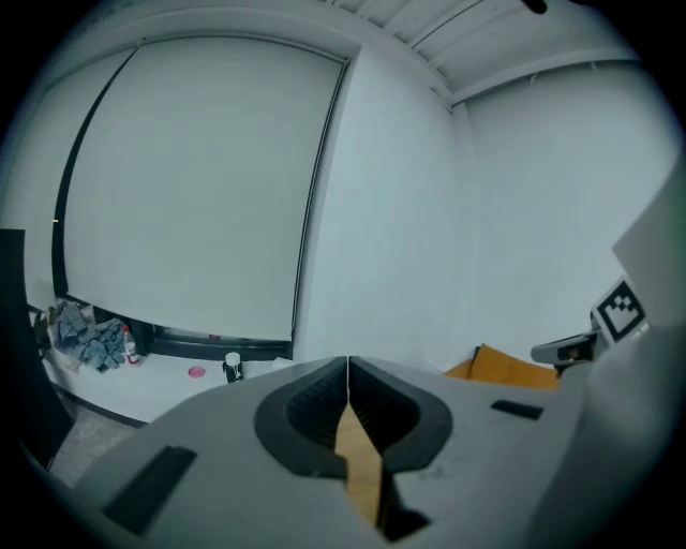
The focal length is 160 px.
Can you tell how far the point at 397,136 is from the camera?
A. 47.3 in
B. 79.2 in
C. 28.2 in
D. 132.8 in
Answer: C
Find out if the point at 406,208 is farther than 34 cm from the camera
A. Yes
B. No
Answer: A
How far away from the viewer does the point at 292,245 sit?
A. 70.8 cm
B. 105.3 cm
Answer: A
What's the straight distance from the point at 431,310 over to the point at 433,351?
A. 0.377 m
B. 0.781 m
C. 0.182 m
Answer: A
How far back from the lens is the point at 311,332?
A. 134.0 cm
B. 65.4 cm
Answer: B
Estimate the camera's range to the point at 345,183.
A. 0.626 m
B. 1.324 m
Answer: A
